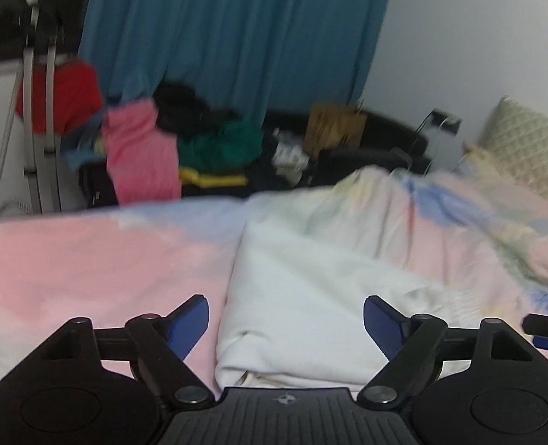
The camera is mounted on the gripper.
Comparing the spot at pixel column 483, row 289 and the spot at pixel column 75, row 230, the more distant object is the spot at pixel column 483, row 289.
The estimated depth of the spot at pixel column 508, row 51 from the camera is 125.1 centimetres.
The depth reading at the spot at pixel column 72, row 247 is 46.1 centimetres.
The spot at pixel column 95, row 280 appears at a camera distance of 42.8 centimetres.
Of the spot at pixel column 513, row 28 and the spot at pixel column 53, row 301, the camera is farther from the spot at pixel column 513, row 28.
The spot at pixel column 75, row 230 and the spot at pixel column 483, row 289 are 90.1 centimetres apart.
